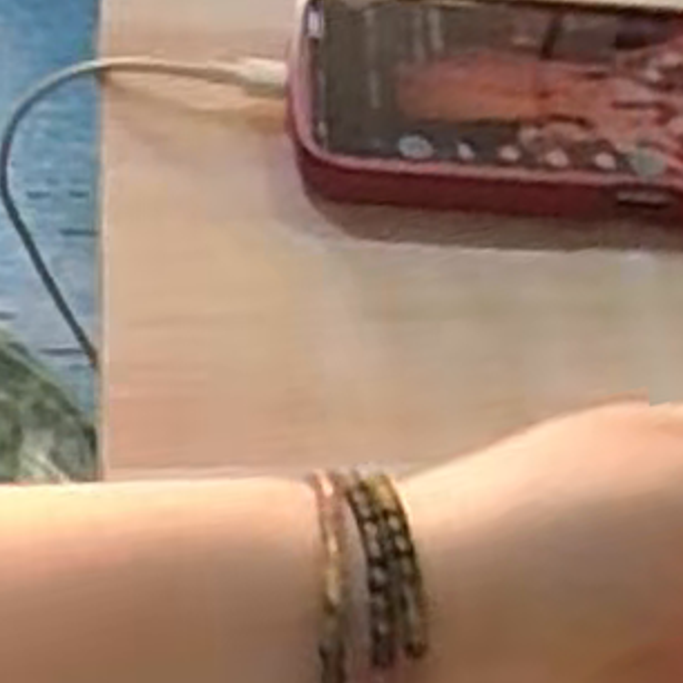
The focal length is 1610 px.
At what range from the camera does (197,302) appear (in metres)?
0.398

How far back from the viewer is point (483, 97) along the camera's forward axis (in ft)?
1.438

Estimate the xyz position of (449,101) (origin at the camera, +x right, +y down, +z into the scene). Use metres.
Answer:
(0.029, -0.064, 0.439)

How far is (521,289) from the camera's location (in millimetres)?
417

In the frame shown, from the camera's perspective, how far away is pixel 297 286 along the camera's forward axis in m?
0.404

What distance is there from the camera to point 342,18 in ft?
1.465

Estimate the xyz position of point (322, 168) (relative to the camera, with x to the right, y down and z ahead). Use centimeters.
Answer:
(-0.5, -4.4, 41.6)

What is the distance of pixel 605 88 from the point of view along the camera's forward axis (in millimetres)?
443

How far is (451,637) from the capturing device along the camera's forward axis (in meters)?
0.262

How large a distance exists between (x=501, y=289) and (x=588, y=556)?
0.511ft

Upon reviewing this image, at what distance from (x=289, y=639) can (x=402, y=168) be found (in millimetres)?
185

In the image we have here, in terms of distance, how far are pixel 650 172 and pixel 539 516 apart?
0.598 feet

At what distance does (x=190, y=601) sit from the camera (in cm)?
25.8

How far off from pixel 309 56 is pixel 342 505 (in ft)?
0.651

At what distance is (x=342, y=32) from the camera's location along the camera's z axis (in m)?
0.444

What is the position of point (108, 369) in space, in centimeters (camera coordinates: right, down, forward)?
(-5.7, 0.7, 39.1)

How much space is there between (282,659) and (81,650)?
0.032 metres

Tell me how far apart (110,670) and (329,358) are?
0.496 feet

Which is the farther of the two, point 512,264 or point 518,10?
point 518,10
